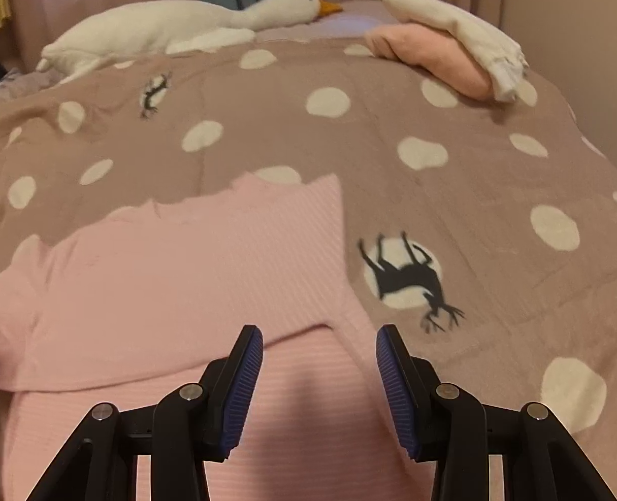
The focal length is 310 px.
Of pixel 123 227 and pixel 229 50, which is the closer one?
pixel 123 227

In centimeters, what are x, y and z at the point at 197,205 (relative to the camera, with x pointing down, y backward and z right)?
(-5.1, -33.7, -12.5)

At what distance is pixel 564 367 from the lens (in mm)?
176

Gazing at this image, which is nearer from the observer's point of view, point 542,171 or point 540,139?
point 542,171

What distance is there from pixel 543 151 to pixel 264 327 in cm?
46.7

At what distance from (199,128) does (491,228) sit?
43.5 cm

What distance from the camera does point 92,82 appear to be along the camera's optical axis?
471mm

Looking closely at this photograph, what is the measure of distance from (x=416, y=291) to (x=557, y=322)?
0.137 metres

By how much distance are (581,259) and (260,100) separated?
498 millimetres

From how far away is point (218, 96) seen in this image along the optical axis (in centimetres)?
46.9

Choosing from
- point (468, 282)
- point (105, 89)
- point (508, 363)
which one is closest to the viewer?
point (508, 363)

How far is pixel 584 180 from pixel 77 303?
66.4 centimetres

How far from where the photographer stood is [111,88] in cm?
48.5

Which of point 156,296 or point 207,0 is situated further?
point 207,0

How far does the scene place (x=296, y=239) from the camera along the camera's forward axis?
275 mm

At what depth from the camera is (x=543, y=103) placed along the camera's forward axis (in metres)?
0.440

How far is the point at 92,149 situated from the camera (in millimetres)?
468

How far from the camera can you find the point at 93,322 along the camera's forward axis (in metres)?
0.243

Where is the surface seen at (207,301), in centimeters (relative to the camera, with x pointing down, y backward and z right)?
(4.2, -24.7, -8.3)

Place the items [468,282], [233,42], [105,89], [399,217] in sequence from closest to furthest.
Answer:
[468,282]
[399,217]
[105,89]
[233,42]

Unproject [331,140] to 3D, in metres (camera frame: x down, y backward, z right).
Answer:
(-0.147, -0.400, 0.030)

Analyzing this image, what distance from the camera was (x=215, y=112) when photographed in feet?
1.514

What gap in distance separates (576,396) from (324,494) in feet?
0.667
